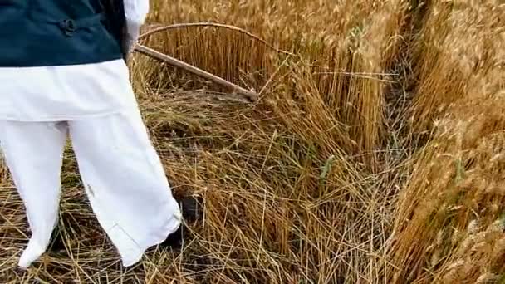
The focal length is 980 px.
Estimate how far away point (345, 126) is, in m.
4.502
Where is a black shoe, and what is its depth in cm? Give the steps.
Location: (188, 216)
Opposite edges: (170, 247), (197, 198)
Size in pixels = √((197 - 170)² + (247 - 198)²) = 56 px
Real size ≈ 23.8 cm
Distance = focal length × real size / size in pixels = 980 × 23.8 / 56 = 416.5 cm
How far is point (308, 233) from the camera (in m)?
4.023
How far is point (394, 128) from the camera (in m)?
4.666
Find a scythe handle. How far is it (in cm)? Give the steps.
Location: (195, 71)
Opposite edges: (135, 46), (257, 97)
Size in pixels = √((257 - 135)² + (97 - 46)²) = 132 px
Real size ≈ 60.6 cm
Distance = focal length × real size / size in pixels = 980 × 60.6 / 132 = 449.9 cm
